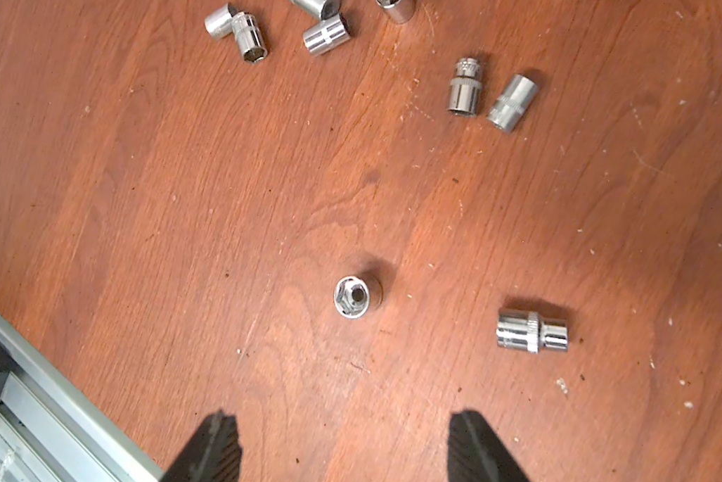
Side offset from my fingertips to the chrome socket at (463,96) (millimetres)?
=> Right 53 mm.
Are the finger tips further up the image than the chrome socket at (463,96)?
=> No.
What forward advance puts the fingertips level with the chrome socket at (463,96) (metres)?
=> 0.159 m.
